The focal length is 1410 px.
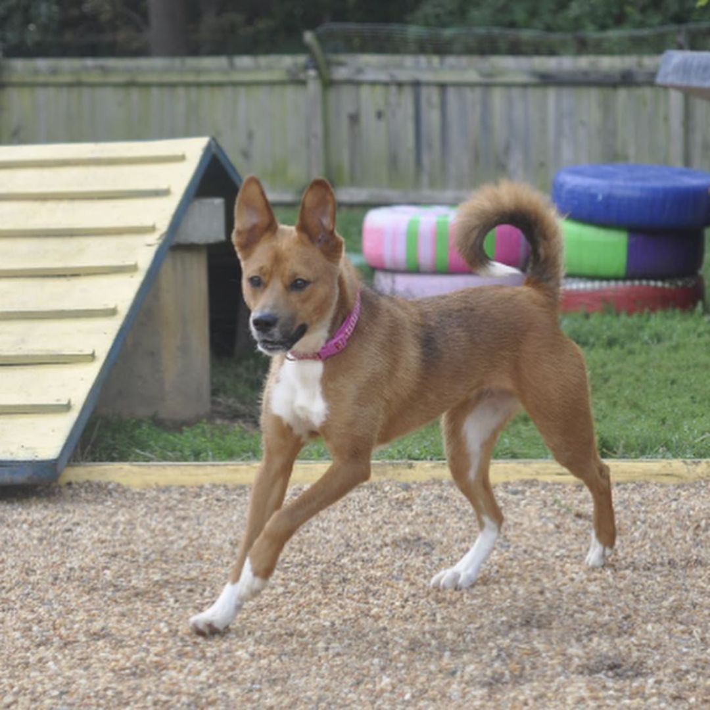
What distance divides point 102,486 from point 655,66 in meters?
10.9

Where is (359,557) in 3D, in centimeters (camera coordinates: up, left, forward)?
(-76, -2, 529)

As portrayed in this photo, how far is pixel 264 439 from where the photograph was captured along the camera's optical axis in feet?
15.4

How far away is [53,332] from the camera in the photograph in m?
6.84

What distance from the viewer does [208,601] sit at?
15.9 ft

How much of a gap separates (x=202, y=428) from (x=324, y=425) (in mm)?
3155

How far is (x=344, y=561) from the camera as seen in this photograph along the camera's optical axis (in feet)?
17.2

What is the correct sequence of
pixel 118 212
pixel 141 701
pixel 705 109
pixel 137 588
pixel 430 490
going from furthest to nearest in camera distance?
1. pixel 705 109
2. pixel 118 212
3. pixel 430 490
4. pixel 137 588
5. pixel 141 701

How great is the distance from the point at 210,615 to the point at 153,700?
541 mm

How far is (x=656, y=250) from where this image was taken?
9.99 metres

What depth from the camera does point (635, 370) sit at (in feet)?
27.8

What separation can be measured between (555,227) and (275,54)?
15.1 m

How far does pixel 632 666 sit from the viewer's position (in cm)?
423

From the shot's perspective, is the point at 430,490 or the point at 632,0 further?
the point at 632,0

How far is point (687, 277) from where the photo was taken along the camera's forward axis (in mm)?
10203

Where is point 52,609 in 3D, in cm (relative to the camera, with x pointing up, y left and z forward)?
(-86, 102, 476)

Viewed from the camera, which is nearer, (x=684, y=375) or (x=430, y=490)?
(x=430, y=490)

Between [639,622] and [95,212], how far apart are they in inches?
171

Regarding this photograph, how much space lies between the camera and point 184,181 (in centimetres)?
793

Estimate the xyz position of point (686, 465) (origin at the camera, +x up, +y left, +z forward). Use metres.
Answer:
(-0.49, -1.46, 6.23)

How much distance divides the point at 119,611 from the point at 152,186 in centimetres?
373

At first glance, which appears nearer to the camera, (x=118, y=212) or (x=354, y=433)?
(x=354, y=433)

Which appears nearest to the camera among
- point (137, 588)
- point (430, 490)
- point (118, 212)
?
point (137, 588)
